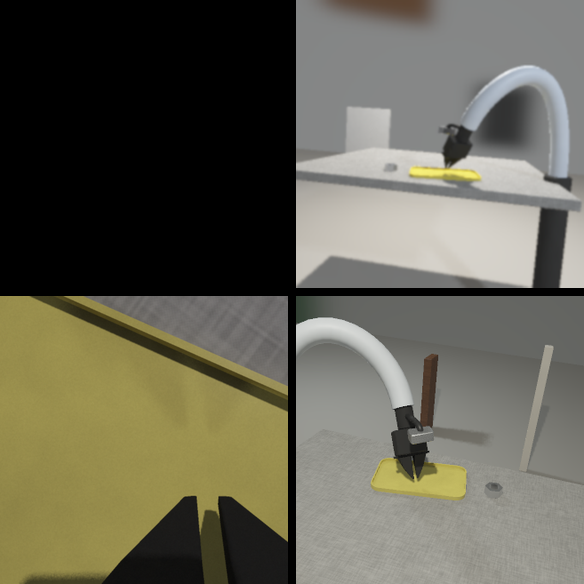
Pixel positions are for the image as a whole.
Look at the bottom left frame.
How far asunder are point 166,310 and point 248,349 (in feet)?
0.113

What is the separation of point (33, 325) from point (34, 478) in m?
0.059

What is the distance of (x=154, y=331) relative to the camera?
0.124 m

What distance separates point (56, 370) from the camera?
13.8cm

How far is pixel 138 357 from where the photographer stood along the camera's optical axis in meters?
0.133

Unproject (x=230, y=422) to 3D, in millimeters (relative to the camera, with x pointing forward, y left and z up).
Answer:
(127, -32, 6)

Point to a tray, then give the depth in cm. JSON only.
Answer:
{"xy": [129, 437], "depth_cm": 13.3}

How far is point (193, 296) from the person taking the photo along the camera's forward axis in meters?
0.132

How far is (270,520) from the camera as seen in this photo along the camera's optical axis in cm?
12.4

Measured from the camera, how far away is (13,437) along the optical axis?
0.141m

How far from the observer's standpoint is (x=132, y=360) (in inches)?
5.23

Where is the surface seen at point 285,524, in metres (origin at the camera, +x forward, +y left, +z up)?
(0.123, -0.051, -0.031)

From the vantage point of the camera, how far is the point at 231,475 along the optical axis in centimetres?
12.6

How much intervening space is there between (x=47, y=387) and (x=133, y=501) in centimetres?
5.5
